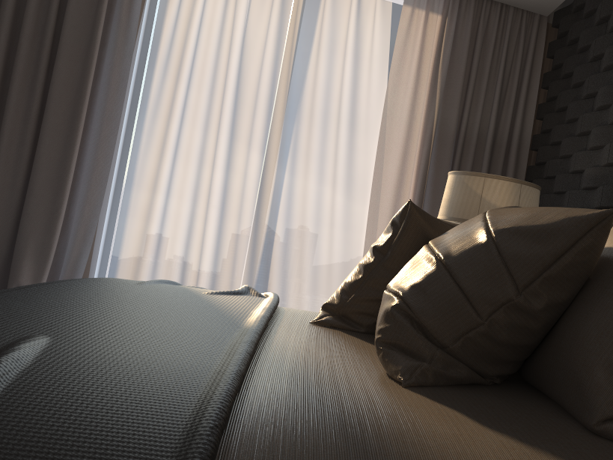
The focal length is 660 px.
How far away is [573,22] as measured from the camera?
3.68 m

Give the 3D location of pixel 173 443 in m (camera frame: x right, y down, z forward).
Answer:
(-0.15, 0.24, 0.78)

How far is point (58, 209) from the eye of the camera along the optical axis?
3.61 metres

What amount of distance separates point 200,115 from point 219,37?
46 cm

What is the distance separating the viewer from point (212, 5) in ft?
12.6

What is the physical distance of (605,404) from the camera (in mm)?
1033

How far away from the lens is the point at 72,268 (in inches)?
145

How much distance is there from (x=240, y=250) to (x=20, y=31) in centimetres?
163

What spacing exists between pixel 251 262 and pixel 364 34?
153cm

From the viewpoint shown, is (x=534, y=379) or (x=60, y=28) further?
(x=60, y=28)

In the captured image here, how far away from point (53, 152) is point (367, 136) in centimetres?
172

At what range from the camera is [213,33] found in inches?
152

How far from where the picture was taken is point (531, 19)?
13.6ft

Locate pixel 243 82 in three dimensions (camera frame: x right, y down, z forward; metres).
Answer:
(-0.35, -0.84, 3.85)

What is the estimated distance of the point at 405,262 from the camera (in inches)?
66.9

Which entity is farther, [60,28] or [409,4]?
[409,4]

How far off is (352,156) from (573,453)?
3.17m

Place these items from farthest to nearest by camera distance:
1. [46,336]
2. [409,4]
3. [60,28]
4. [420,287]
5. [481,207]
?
[409,4], [60,28], [481,207], [420,287], [46,336]

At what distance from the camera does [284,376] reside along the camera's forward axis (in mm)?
1153

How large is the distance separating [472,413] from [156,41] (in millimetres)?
3257

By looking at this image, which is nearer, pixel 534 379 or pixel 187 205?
pixel 534 379

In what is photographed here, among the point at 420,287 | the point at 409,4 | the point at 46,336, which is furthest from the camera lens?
the point at 409,4

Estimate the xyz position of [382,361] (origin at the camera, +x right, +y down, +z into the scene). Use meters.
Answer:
(0.15, 0.26, 1.28)
